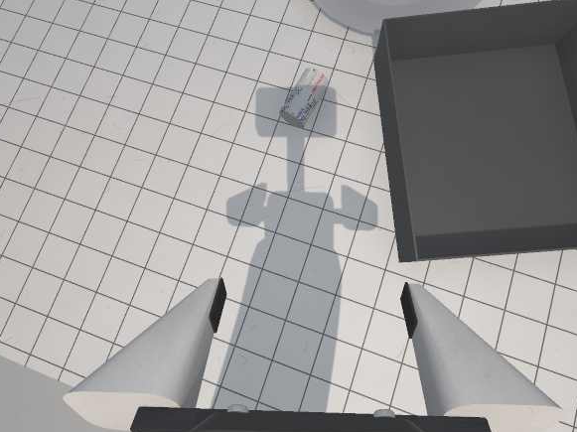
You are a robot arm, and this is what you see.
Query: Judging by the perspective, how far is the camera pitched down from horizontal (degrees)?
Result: 79 degrees
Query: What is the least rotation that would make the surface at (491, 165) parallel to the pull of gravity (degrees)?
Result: 90 degrees
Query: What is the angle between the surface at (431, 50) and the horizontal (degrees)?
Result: 90 degrees
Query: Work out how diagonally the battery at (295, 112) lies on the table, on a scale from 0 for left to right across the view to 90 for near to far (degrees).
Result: 60 degrees
